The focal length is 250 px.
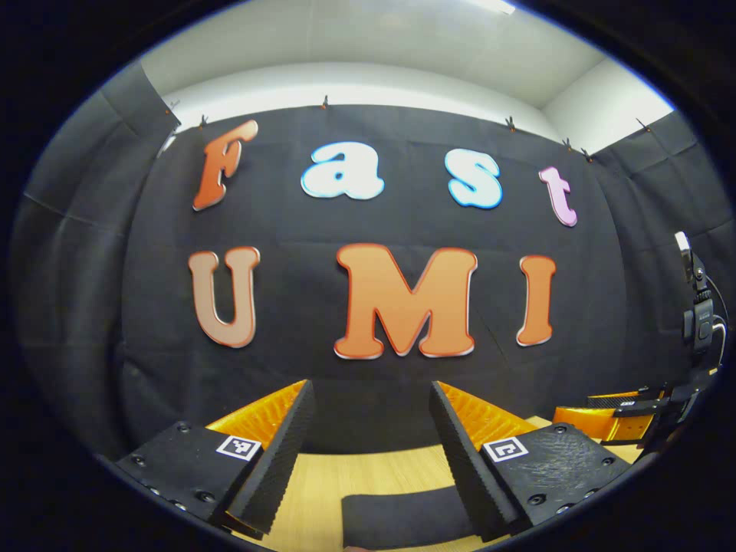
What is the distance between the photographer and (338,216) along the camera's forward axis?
594mm

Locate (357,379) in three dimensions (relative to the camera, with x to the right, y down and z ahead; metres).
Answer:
(-0.026, 0.281, 0.543)

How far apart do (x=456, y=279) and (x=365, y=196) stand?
1.086 feet

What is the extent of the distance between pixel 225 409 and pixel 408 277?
2.225 feet

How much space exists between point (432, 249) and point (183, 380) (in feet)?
2.808

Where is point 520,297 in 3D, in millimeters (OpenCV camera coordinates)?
(407, 62, 564)

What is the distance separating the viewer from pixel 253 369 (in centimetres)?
55.6

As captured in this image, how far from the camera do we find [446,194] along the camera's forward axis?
614 mm

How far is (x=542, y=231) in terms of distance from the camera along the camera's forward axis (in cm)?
60.3

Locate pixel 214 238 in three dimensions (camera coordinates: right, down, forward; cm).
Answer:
(-43.6, -12.1, 59.2)

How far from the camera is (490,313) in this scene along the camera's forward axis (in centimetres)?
55.9

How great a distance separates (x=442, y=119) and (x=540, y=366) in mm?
966

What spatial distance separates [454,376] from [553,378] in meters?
0.375

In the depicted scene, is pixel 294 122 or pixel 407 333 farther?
pixel 294 122

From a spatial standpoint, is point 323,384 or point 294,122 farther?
point 294,122

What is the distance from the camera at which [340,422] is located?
0.525m

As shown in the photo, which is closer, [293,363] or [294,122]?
[293,363]

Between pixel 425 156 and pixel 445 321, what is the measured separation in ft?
1.755

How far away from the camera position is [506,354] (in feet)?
1.763

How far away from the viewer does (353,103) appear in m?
0.689

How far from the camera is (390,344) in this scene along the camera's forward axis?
21.64 inches
